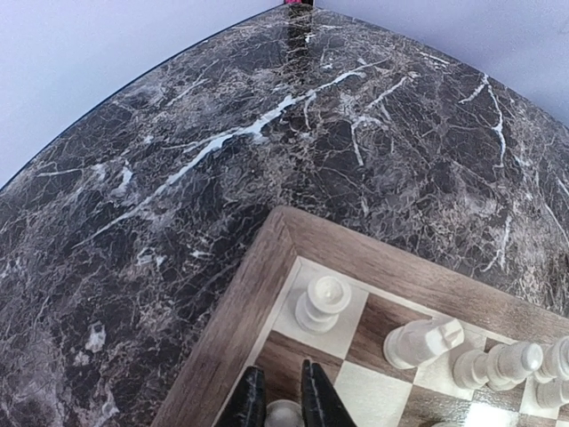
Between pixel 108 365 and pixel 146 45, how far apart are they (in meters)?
0.305

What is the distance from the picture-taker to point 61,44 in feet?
0.644

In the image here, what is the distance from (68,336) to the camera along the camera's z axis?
0.131 meters

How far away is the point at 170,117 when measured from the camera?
22.4cm

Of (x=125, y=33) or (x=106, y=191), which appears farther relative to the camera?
(x=125, y=33)

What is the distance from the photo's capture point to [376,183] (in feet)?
0.625

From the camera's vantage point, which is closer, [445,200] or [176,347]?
[176,347]

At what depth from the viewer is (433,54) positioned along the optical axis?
30.7cm

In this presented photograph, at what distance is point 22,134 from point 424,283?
32.8 centimetres

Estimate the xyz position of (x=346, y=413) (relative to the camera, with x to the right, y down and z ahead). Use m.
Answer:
(0.017, 0.048, 0.063)

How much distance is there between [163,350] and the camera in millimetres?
133

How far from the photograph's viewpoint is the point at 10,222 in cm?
16.8

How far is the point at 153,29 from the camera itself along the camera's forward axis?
0.889 feet

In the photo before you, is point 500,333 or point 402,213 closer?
point 500,333

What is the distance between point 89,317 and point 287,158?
0.512 feet

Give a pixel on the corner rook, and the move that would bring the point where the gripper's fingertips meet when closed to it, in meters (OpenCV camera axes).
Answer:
(322, 303), offset (0.011, -0.028, -0.005)

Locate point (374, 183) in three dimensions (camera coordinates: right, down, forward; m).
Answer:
(0.063, -0.020, 0.190)

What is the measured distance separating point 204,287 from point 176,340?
31mm
